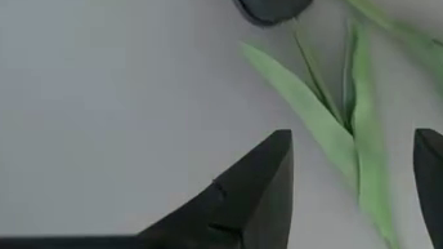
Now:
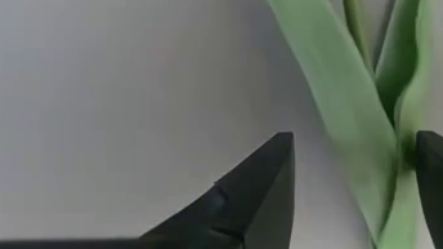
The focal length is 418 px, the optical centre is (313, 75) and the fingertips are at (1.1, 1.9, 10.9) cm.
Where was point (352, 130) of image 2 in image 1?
[331, 143]
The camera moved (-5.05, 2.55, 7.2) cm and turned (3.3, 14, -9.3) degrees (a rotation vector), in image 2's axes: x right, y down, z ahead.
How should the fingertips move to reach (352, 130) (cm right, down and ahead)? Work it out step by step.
Same point in image 1: (331, 143)
Lens distortion: small
Without the rotation = (331, 143) rotated by (-3.3, -14, 9.3) degrees = (214, 163)
Shift in x = 214 - 352 = -138 px
Pixels from centre = 214 - 313 = -99 px
Depth = (focal length · move right - pixels from centre · move ahead) / shift = (418 · (-5.05) - (-99) · 7.2) / (-138) = (-2110.9 - (-712.8)) / (-138) = -1398.1 / (-138) = 10.1 cm
Right of the camera = (x - centre x) · depth / focal length = (352 - 313) · 10.1 / 418 = 0.9 cm
Down from the camera = (y - centre y) · depth / focal length = (130 - 75) · 10.1 / 418 = 1.3 cm
Offset = (right, down, depth) - fingertips = (0.9, 1.3, 10.1) - (1.1, 1.9, 10.9) = (-0.2, -0.6, -0.8) cm
Between the fingers? yes
